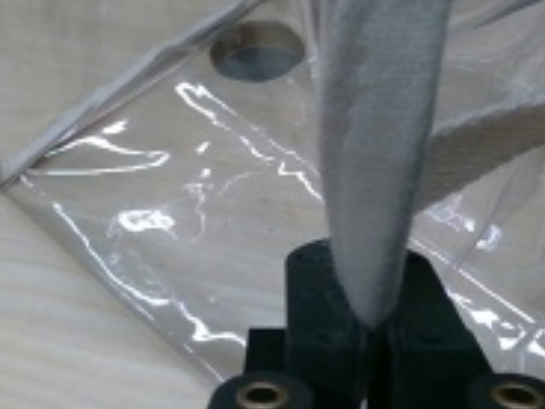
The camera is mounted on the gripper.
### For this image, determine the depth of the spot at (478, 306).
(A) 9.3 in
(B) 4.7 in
(A) 9.3 in

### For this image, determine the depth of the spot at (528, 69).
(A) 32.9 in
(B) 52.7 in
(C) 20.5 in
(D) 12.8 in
(D) 12.8 in

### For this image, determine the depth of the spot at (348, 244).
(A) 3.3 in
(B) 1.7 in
(A) 3.3 in

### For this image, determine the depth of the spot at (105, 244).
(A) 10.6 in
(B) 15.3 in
(A) 10.6 in

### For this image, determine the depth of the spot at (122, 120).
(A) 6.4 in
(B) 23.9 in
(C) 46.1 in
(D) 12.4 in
(D) 12.4 in

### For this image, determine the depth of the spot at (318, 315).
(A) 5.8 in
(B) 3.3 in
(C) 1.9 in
(B) 3.3 in

